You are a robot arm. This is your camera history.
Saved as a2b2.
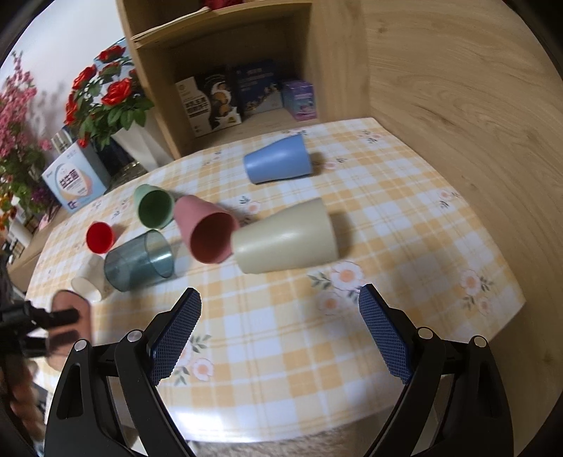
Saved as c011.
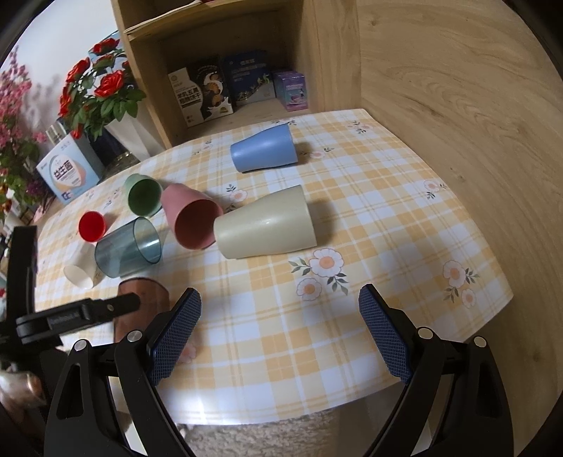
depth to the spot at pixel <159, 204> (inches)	13.9
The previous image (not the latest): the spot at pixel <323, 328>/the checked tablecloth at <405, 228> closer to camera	spot at pixel <323, 328>
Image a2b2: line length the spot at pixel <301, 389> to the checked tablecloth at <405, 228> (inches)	9.2
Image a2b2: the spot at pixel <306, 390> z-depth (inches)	6.4
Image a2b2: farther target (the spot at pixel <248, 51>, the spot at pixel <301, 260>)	spot at pixel <248, 51>
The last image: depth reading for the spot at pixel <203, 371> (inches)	7.2
